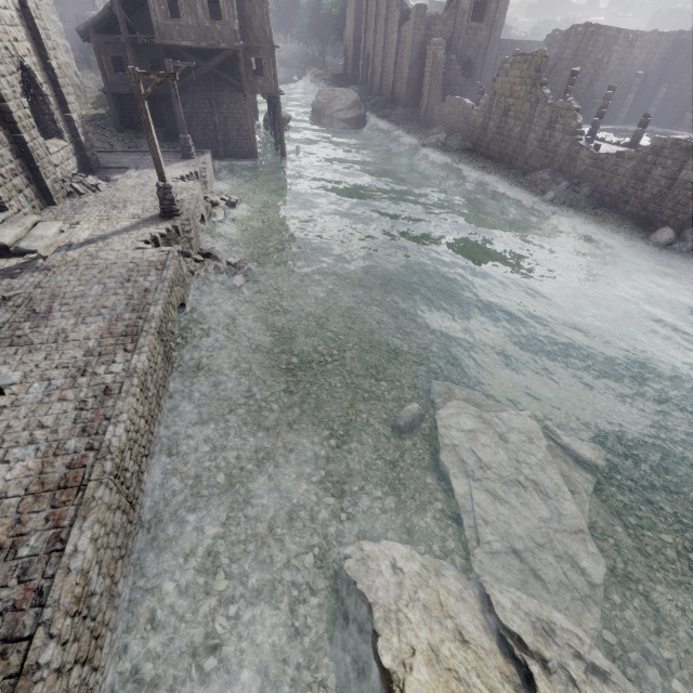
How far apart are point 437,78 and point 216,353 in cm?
3940

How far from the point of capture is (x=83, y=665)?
4535 millimetres

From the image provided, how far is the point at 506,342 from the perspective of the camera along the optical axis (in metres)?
12.6

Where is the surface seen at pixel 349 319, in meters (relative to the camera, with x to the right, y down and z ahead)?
(0.10, -0.99, 12.95)

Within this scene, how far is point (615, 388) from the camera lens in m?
11.1

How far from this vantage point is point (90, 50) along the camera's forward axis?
56.8m

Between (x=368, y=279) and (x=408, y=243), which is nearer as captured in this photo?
(x=368, y=279)

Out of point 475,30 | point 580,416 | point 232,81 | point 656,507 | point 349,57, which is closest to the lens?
point 656,507

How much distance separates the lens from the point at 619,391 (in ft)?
36.1

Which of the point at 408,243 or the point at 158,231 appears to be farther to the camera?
the point at 408,243

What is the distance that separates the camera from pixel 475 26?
38.4 meters

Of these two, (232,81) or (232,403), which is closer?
(232,403)

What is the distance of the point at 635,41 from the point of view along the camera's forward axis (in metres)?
30.8

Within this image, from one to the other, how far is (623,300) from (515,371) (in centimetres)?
775

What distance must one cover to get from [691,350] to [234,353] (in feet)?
52.9

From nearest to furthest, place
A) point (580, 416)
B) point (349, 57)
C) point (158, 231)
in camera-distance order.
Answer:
1. point (580, 416)
2. point (158, 231)
3. point (349, 57)

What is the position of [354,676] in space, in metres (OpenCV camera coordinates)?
(0.13, 5.24, 5.51)

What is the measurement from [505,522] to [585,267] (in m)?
14.9

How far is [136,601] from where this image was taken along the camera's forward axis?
5.88 m

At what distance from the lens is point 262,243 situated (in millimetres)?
17141

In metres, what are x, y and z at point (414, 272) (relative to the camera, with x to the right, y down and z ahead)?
(3.16, -3.47, 16.19)

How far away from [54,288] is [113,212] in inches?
240

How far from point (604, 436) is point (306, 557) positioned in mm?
8580
